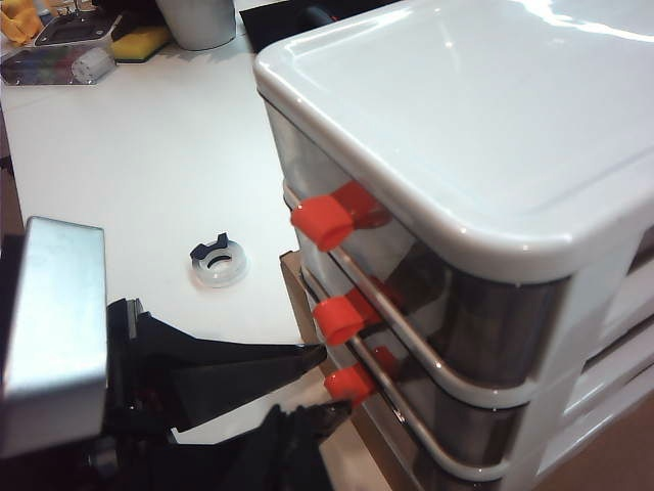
more distant: the point at (262, 141) or the lowest handle at (349, 385): The point at (262, 141).
more distant: the white table at (123, 165) or the point at (29, 236): The white table at (123, 165).
more distant: the drawer at (480, 142) or the point at (143, 386): The point at (143, 386).
more distant: the point at (187, 324) or the point at (398, 145): The point at (187, 324).
more distant: the point at (155, 471) or the point at (283, 246): The point at (283, 246).
Euclidean the drawer at (480, 142)–the lowest handle at (349, 385): 0.13 m.
the point at (155, 471) ↔ the point at (283, 246) distance: 0.31 m.
